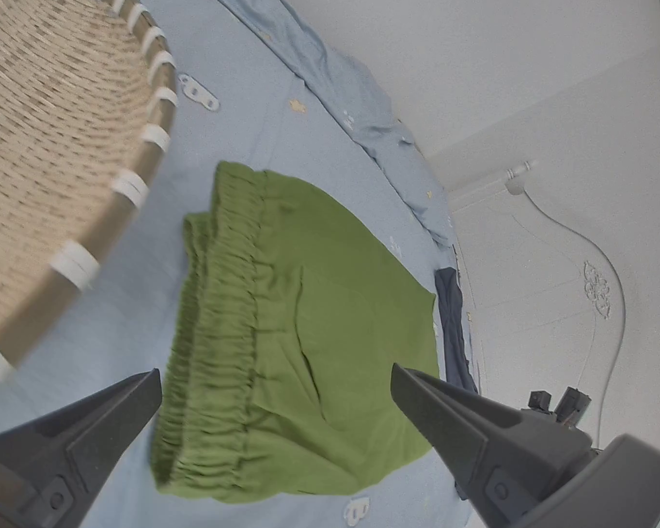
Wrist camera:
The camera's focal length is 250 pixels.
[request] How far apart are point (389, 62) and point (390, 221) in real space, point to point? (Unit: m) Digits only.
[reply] 1.27
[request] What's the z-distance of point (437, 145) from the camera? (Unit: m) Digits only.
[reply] 1.65
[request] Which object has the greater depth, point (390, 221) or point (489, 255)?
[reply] point (489, 255)
